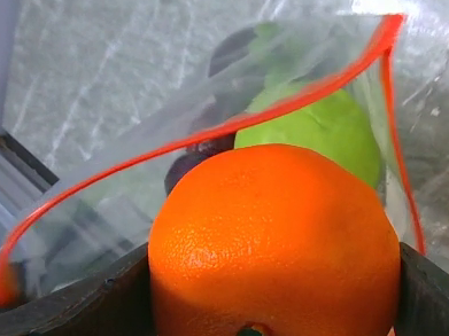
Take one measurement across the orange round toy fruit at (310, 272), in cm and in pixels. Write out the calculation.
Real size ≈ 6.4 cm
Endpoints: (151, 272), (399, 272)
Size in the image = 399 - 151 = 248 px
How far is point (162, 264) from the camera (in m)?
0.111
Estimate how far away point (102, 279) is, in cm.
10.8
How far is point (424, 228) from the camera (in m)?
0.307
